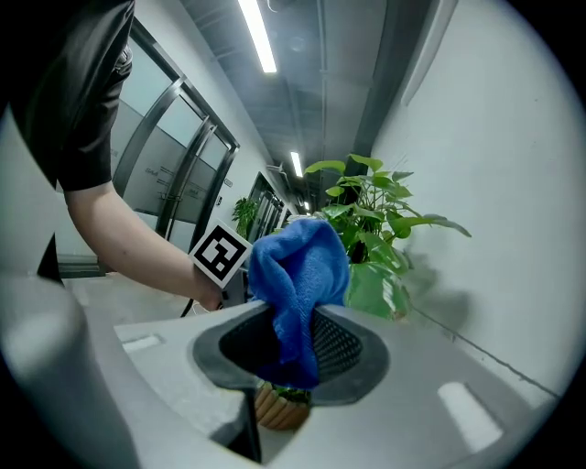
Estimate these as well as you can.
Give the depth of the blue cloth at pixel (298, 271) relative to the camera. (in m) Maybe 0.098 m.
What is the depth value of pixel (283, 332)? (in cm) That's 8.4 cm.
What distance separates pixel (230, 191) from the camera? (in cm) Close to 283.7 cm.
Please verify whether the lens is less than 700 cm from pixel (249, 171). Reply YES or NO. YES.
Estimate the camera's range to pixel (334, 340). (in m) It's about 0.068 m away.
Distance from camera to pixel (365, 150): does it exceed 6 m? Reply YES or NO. NO.
